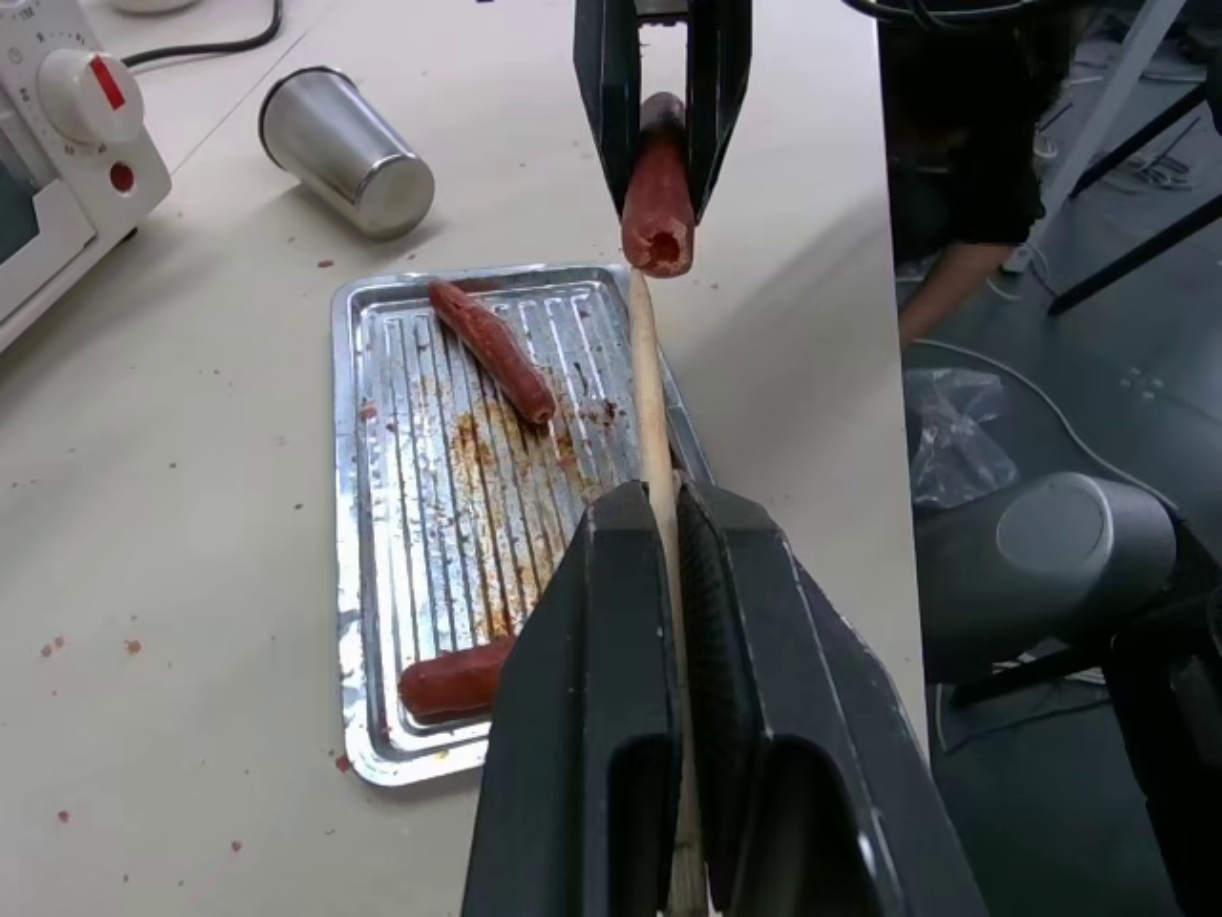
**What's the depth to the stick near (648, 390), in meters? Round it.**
about 0.12 meters

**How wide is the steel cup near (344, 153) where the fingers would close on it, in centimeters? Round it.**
about 5 centimeters

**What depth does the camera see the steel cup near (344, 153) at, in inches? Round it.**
about 14 inches

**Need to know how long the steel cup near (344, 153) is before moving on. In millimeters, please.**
about 101 millimeters

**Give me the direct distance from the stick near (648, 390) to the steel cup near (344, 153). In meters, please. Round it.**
about 0.30 meters

